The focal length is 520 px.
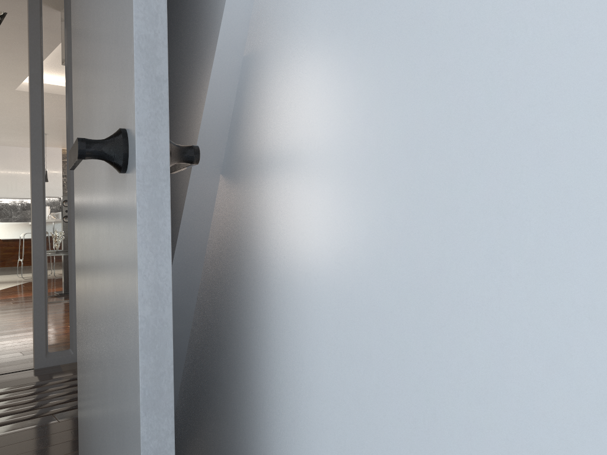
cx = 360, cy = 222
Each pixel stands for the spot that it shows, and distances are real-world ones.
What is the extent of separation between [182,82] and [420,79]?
24.0 inches

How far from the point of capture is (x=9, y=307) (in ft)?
19.0

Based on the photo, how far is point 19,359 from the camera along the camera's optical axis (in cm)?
344

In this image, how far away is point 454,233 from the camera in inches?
16.5

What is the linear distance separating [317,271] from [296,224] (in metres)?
0.08

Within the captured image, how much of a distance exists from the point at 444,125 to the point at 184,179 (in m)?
0.62

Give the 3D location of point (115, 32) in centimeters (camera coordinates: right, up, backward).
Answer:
(-36, 28, -76)

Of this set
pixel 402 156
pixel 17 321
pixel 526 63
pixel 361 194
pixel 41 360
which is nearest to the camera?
pixel 526 63

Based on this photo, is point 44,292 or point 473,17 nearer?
point 473,17

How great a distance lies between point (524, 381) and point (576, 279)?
9 centimetres

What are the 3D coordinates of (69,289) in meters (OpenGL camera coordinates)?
(-1.87, -0.43, -3.35)

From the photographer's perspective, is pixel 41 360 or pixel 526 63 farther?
pixel 41 360

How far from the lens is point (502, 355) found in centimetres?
38

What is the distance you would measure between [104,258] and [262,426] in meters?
0.41

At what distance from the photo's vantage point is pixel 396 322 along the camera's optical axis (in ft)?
1.59

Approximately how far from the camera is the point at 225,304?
92cm

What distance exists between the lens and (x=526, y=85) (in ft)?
1.17

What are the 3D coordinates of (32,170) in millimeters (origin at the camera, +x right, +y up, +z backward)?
(-2022, 320, -3210)

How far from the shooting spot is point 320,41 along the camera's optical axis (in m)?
0.60

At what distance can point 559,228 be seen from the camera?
1.10 ft

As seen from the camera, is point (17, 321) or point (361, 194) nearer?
point (361, 194)

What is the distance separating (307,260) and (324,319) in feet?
0.26

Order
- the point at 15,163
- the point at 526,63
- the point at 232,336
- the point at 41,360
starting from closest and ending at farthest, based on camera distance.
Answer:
1. the point at 526,63
2. the point at 232,336
3. the point at 41,360
4. the point at 15,163
